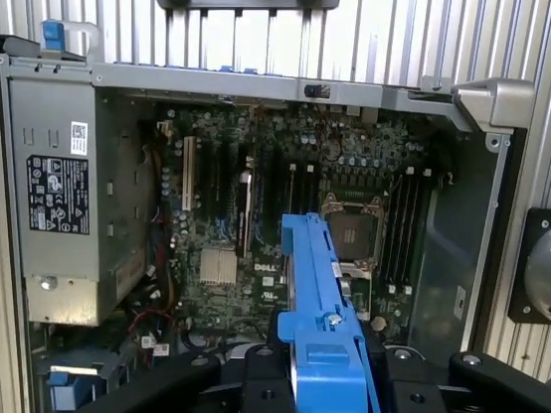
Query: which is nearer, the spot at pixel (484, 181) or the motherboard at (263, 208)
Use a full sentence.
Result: Between the spot at pixel (484, 181) and the motherboard at (263, 208), the one closer to the camera is the spot at pixel (484, 181).
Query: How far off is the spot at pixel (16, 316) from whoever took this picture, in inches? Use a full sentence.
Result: The spot at pixel (16, 316) sits 14.0 in from the camera.
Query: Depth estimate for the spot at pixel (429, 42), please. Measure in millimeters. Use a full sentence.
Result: The distance from the camera to the spot at pixel (429, 42) is 454 mm.
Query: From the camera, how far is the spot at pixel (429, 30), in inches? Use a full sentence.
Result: The spot at pixel (429, 30) lies at roughly 17.8 in from the camera.
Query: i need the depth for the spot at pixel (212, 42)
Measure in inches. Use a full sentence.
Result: The distance from the camera to the spot at pixel (212, 42) is 17.9 in.
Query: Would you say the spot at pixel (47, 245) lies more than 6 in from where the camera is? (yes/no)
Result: Yes.
